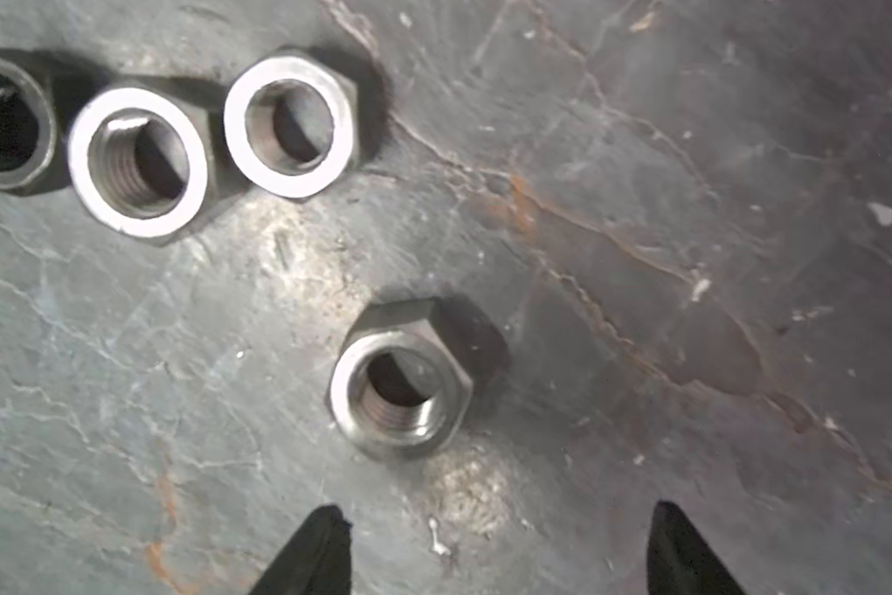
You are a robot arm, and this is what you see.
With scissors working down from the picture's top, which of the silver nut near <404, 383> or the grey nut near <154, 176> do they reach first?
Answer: the grey nut
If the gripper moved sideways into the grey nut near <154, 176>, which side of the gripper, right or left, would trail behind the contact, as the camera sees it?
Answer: right
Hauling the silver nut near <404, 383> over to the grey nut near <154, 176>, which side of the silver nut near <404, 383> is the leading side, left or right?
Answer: left
